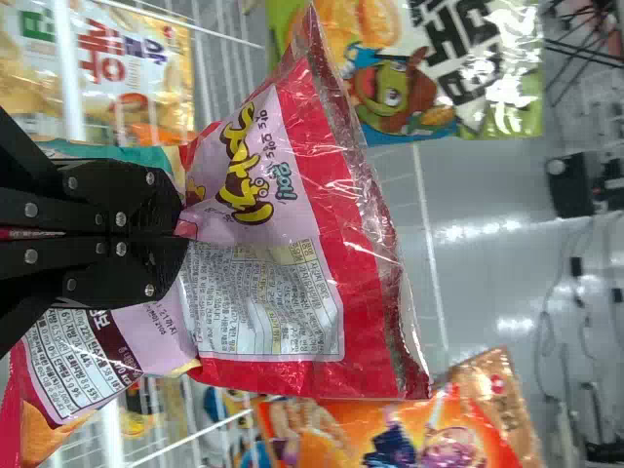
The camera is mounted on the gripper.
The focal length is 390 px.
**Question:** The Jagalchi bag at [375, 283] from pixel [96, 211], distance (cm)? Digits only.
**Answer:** 10.1

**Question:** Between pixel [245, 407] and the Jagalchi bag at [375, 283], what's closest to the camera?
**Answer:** Jagalchi bag at [375, 283]

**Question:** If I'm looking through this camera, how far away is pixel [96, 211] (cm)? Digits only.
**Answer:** 11.7

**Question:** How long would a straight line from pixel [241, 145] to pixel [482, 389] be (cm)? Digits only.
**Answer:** 26.9

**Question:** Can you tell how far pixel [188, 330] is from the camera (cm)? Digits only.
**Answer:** 17.8

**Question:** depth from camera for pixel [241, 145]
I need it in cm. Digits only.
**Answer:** 15.7

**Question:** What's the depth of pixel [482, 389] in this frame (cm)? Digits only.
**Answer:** 30.1

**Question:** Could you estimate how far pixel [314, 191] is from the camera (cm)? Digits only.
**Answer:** 15.2

